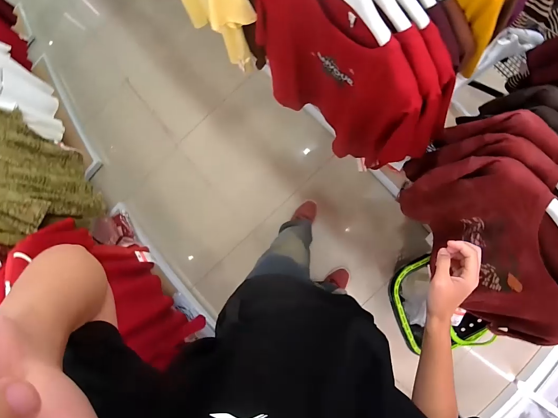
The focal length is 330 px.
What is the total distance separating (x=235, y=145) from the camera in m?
1.613

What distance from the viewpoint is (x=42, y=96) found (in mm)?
1113

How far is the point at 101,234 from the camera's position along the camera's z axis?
1470 mm

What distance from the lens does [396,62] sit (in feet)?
1.476

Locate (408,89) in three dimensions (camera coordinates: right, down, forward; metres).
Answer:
(0.206, -0.188, 0.466)

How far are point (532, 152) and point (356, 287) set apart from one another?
44.47 inches

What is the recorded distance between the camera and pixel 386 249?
146.5 centimetres

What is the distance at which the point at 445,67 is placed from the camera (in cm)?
46.4

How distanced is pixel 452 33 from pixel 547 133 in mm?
240

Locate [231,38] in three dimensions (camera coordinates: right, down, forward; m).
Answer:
(-0.152, -0.514, 0.887)

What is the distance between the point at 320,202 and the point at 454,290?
1.181 metres

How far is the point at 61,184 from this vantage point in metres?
0.952

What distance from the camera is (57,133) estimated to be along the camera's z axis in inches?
44.35

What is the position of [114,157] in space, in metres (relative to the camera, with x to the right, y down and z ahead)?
(-1.001, -0.295, 1.786)

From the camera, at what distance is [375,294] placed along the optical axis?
138.4 cm

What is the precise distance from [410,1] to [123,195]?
5.618 ft

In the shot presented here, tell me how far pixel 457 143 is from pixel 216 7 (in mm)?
665

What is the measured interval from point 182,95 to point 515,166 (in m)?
1.587
